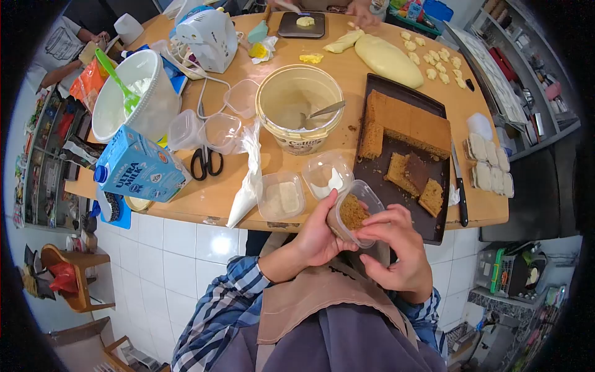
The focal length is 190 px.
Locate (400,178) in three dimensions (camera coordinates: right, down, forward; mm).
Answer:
(195, -16, 325)

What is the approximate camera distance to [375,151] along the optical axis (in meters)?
0.33

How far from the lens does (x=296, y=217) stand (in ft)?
1.15

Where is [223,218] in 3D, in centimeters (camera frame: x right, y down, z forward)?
(-14.7, 6.1, 35.4)

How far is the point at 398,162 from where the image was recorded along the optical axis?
348 mm

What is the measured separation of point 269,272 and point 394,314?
8.11 inches

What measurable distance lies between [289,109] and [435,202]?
1.191ft

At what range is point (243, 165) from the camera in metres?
0.37

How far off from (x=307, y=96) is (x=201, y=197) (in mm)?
294

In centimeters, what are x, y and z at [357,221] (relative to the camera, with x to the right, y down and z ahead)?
(8.7, 4.9, 26.4)

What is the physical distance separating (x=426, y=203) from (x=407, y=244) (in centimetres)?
21.5

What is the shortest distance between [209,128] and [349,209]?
329 mm

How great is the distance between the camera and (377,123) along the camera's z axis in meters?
0.34

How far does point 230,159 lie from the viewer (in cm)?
37.3

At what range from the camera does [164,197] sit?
12.89 inches

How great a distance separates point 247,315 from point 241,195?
0.19 metres

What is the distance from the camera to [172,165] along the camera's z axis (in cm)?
29.2

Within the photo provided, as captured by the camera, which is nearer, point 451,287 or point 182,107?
point 182,107

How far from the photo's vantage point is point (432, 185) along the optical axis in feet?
1.10

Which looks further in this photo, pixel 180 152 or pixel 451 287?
pixel 451 287
